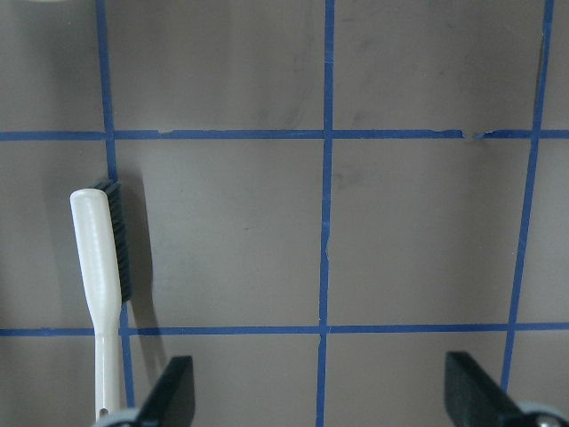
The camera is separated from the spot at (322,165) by 46.8 cm.
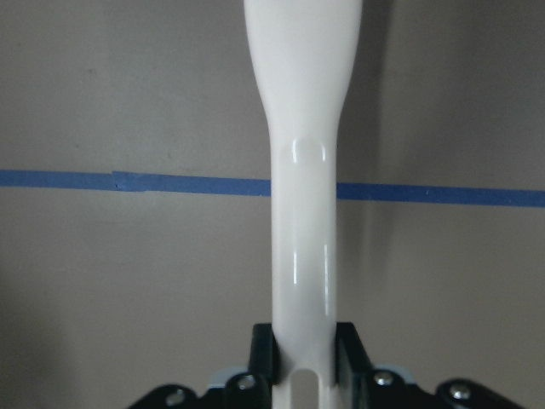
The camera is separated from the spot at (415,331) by 25.3 cm.
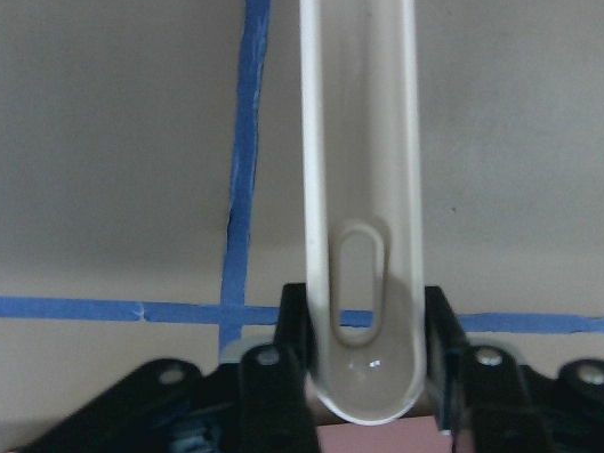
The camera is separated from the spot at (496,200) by 23.3 cm.
